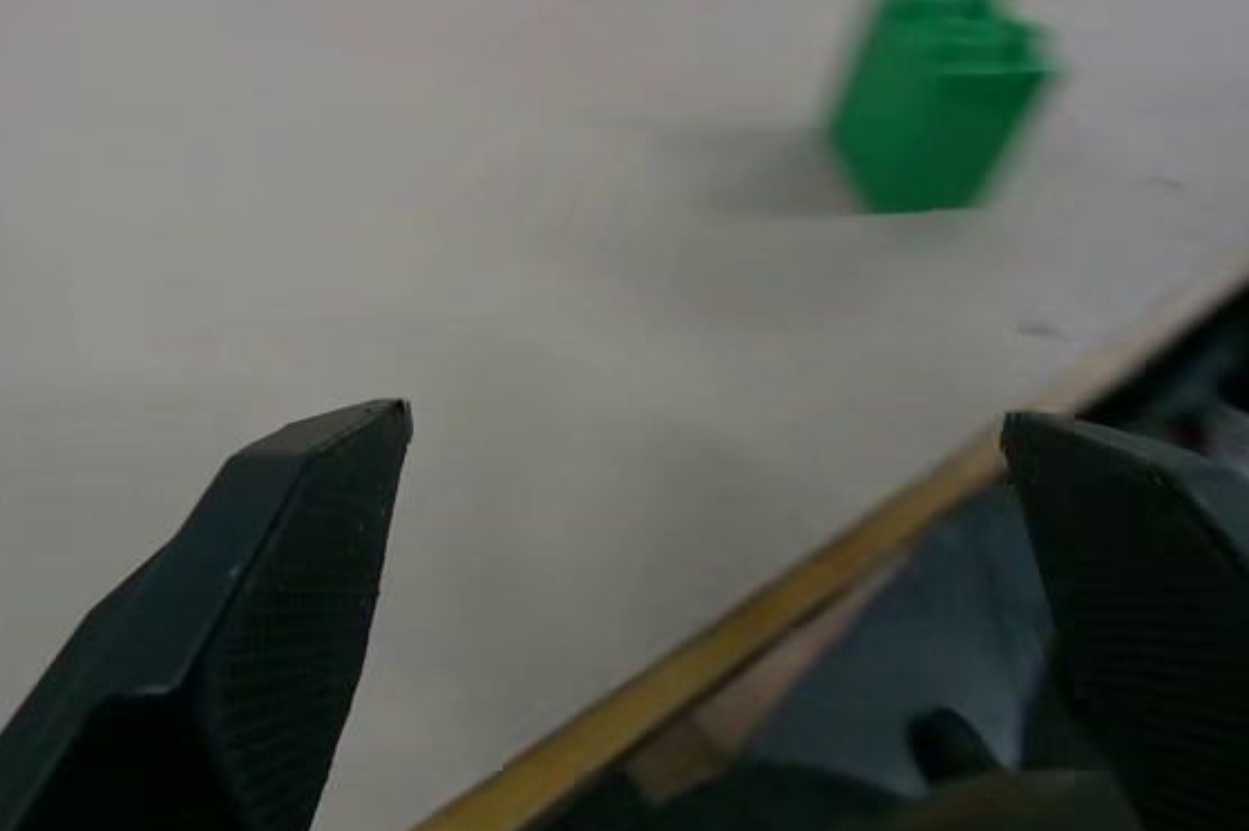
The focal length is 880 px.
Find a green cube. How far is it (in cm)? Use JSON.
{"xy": [946, 81], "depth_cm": 17.6}
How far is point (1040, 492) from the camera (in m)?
0.095
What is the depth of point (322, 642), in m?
0.075
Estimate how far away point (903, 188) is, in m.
0.194
